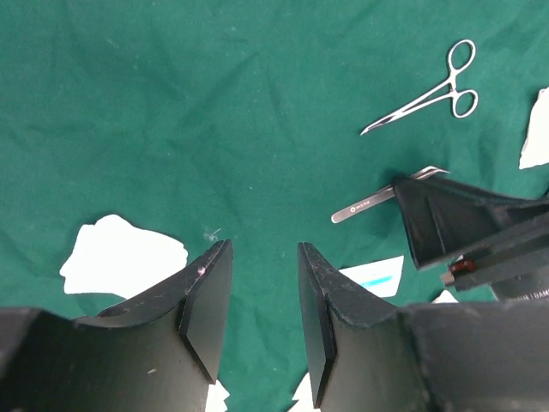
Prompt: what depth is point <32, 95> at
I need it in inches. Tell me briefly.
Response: Its depth is about 7.2 inches.

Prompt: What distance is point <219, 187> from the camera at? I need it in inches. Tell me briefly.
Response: Somewhere near 9.5 inches.

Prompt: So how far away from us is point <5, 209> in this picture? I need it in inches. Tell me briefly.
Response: Point <5, 209> sits about 7.8 inches away.

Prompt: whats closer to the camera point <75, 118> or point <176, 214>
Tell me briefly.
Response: Point <75, 118>, I think.

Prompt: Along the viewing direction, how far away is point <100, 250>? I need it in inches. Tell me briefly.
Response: Roughly 8.8 inches from the viewpoint.

